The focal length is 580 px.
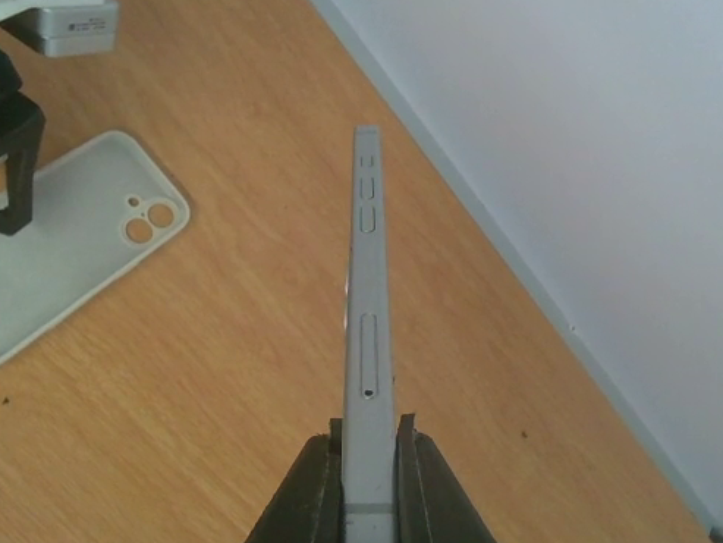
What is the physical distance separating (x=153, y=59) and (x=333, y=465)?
0.383 metres

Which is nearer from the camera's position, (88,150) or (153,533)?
(153,533)

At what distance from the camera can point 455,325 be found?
1.562 ft

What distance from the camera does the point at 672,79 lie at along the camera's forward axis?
14.53 inches

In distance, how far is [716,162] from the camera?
385 millimetres

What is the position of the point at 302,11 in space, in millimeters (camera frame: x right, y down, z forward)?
(-48, -214, 468)

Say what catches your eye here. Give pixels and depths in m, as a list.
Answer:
- grey phone (365, 295): 0.117 m

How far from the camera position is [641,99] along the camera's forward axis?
38.9cm

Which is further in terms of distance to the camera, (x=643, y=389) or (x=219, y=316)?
(x=643, y=389)

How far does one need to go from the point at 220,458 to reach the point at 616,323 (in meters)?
0.374

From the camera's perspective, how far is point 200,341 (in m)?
0.364

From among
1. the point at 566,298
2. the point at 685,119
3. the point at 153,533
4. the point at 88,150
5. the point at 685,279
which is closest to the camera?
the point at 153,533

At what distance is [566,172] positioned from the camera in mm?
461

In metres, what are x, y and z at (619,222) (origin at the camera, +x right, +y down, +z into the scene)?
(0.207, -0.039, 0.460)

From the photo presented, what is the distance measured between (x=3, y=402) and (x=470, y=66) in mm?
389

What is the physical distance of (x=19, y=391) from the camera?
308 millimetres

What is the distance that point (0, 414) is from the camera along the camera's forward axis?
0.987 ft

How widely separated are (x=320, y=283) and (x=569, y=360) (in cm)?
26.5
